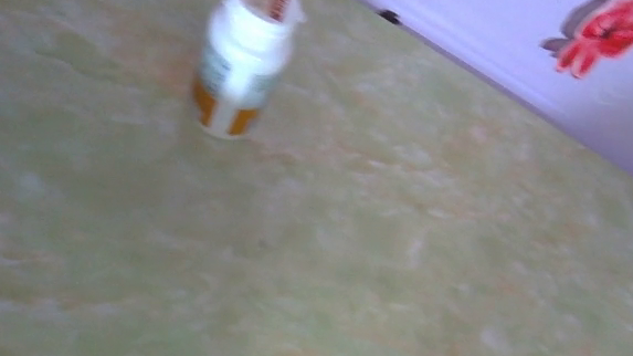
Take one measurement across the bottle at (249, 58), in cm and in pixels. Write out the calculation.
Real span: about 4.8 cm
Endpoints: (205, 34), (280, 75)
Span in the image = sqrt((280 - 205)^2 + (75 - 34)^2) = 85 px
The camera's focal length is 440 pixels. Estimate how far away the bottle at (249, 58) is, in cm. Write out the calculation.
Depth = focal length * real span / span in the image = 440 * 4.8 / 85 = 24.8 cm
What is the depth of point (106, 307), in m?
0.24
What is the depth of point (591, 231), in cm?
51.1
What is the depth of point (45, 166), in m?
0.25
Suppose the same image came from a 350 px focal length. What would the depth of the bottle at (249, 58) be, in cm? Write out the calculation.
Depth = focal length * real span / span in the image = 350 * 4.8 / 85 = 19.8 cm
